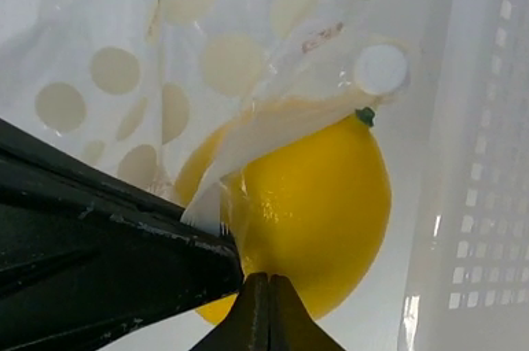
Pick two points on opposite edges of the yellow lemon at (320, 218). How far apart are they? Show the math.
Real size ≈ 4.5 cm
Edges: (286, 145), (353, 288)
Size in the image = √((353 − 286)² + (288 − 145)²) = 158 px
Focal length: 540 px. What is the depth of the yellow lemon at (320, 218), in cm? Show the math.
Distance from the camera = focal length × real size / size in the image = 540 × 4.5 / 158 = 15.4 cm
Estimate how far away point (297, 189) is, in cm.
14.5
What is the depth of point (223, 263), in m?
0.13
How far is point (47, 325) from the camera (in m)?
0.12
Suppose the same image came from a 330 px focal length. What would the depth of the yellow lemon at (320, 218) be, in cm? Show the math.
Distance from the camera = focal length × real size / size in the image = 330 × 4.5 / 158 = 9.4 cm
